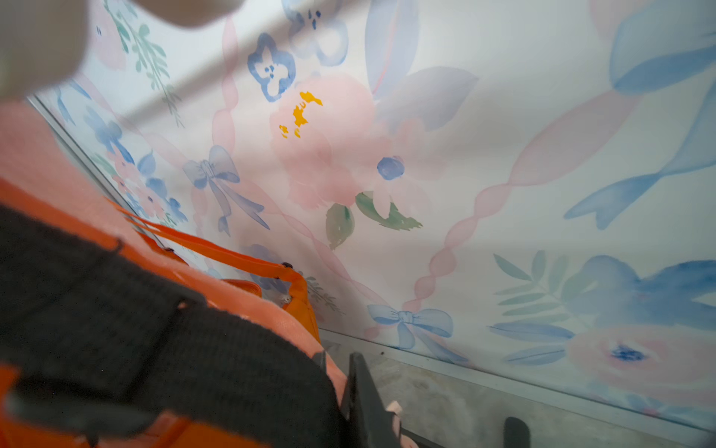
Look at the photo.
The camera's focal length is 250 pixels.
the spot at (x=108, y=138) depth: 51cm
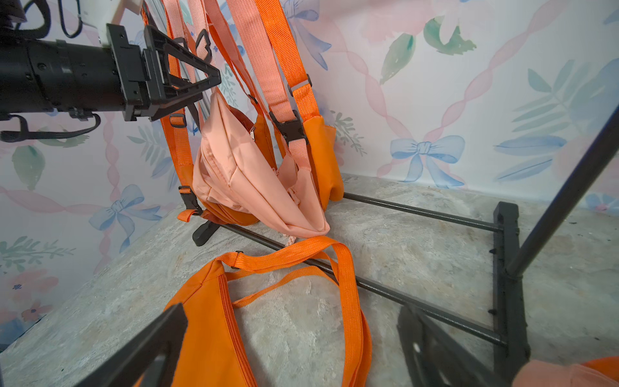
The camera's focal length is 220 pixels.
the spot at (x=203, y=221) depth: 60cm
